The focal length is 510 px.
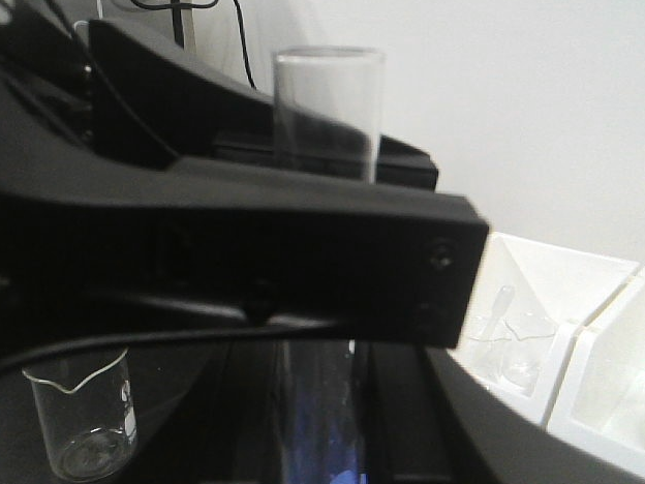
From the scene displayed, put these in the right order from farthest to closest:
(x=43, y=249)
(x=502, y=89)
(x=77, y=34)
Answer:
(x=502, y=89) > (x=77, y=34) > (x=43, y=249)

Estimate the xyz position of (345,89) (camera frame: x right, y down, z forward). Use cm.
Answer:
(0.4, -2.4, 8.0)

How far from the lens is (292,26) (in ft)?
2.843

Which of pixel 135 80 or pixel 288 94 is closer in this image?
pixel 288 94

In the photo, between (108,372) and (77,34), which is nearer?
(77,34)

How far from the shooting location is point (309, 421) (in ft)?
0.325

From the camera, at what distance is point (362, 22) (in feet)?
2.504

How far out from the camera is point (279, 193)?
6.6cm

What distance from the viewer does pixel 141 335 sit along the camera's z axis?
0.065 meters

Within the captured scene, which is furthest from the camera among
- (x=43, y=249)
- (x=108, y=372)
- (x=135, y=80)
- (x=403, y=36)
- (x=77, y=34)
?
(x=403, y=36)

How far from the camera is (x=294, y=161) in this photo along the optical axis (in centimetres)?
8.4

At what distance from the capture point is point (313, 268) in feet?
0.220

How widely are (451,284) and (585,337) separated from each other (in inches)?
14.23

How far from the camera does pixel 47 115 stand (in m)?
0.096

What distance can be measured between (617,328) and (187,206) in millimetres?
438

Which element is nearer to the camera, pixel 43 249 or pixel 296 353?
pixel 43 249

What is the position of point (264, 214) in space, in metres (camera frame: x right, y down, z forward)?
(-0.007, -0.003, 0.064)

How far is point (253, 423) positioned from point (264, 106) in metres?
0.062

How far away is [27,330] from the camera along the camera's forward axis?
63mm

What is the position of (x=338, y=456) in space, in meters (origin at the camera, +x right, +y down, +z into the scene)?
(0.003, 0.041, 0.100)

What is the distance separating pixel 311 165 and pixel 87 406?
390 mm
